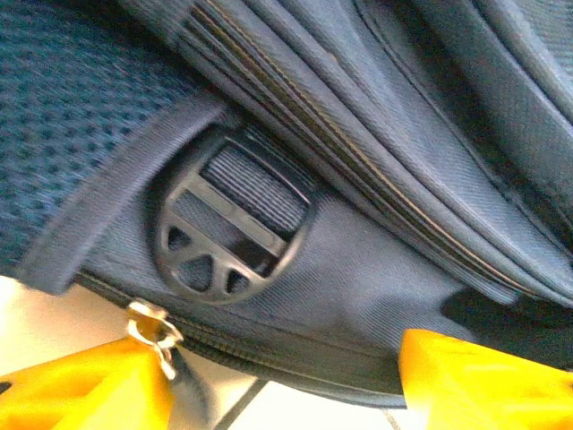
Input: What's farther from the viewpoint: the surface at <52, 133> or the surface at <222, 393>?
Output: The surface at <222, 393>, it's more distant.
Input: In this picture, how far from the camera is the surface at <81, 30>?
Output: 0.072 meters from the camera.
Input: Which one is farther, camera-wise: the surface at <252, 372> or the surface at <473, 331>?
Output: The surface at <473, 331>, it's more distant.
